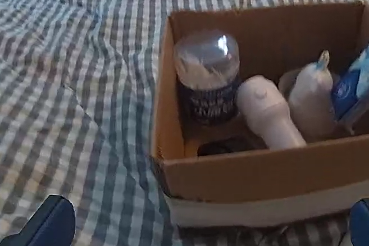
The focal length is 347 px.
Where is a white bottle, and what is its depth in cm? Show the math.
Position in the image: (270, 111)
Edges: (249, 128), (288, 104)
Size in pixels = √((288 - 249)² + (128 - 104)²) = 46 px
True size ≈ 4.3 cm
Distance = focal length · true size / size in pixels = 347 · 4.3 / 46 = 32.4 cm
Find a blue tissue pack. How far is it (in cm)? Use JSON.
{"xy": [366, 77], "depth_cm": 27.8}
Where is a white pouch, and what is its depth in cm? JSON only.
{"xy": [311, 94], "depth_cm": 32.3}
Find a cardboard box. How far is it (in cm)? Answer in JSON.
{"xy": [309, 161], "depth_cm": 20.9}
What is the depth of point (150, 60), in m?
0.423
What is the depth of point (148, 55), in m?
0.432
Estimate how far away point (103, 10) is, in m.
0.503
